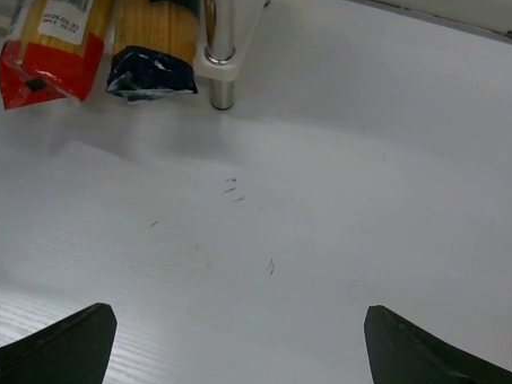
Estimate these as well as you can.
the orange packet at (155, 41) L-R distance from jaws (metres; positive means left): +0.080
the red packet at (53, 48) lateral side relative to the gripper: left
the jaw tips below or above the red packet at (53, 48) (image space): below
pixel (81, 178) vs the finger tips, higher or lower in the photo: higher
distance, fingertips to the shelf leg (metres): 0.322
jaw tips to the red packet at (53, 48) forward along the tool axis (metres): 0.281
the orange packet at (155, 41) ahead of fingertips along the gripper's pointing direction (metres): 0.295
